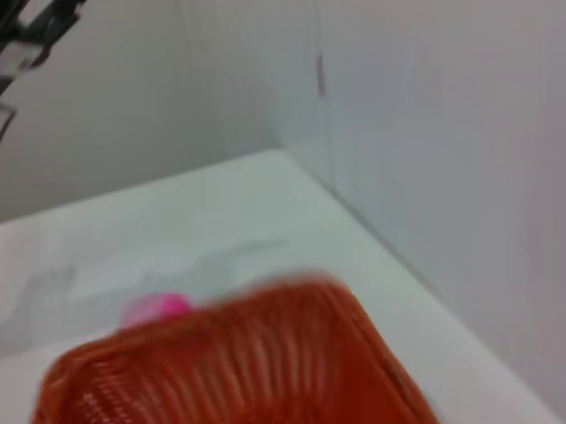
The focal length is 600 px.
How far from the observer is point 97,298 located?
681 mm

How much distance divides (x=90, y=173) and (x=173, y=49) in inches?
10.65

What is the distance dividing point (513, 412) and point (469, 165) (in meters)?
0.186

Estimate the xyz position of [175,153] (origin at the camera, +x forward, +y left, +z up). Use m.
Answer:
(1.140, 0.204, 0.111)

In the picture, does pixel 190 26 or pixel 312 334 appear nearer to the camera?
pixel 312 334

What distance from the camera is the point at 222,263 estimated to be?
0.701 metres

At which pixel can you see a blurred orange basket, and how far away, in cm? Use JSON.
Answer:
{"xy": [230, 383], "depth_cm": 47.1}

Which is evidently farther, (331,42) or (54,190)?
(54,190)

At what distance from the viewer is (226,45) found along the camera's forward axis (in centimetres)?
100.7

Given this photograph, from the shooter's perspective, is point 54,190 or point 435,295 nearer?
point 435,295

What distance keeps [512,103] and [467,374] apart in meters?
0.227

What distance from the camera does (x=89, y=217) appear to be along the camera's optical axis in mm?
867

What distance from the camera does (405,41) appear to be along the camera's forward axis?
1.584ft

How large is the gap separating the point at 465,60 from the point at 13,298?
57.1 centimetres

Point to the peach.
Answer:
[158, 307]

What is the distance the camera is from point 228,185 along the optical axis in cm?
88.2

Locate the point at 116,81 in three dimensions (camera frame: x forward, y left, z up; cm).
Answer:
(105.1, 28.9, 22.6)

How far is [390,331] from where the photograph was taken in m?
0.546

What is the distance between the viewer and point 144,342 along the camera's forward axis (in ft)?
1.509
